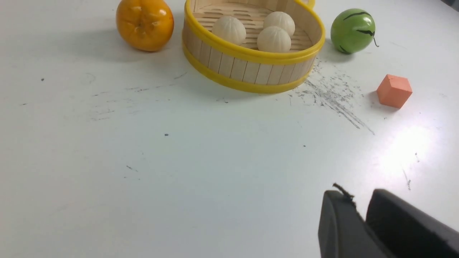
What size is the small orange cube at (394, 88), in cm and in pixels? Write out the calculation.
True size ≈ 4.7 cm
Opposite edges: (390, 106), (398, 76)
Apparent size = √((398 − 390)² + (106 − 76)²) = 31 px
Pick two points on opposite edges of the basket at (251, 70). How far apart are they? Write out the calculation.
True size ≈ 20.9 cm
Opposite edges: (182, 46), (321, 46)
Apparent size = 321 − 182 = 139 px
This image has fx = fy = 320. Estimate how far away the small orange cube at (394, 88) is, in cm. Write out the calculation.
Distance from the camera = focal length × true size / apparent size = 320 × 4.7 / 31 = 48.5 cm
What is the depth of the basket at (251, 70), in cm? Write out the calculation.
Distance from the camera = focal length × true size / apparent size = 320 × 20.9 / 139 = 48.1 cm
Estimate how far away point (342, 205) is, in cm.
10.1
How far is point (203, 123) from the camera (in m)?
0.42
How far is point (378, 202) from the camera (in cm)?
10.5
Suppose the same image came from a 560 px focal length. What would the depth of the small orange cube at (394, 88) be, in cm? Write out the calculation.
Distance from the camera = focal length × true size / apparent size = 560 × 4.7 / 31 = 84.9 cm
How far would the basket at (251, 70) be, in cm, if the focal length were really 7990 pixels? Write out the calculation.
Distance from the camera = focal length × true size / apparent size = 7990 × 20.9 / 139 = 1201.4 cm
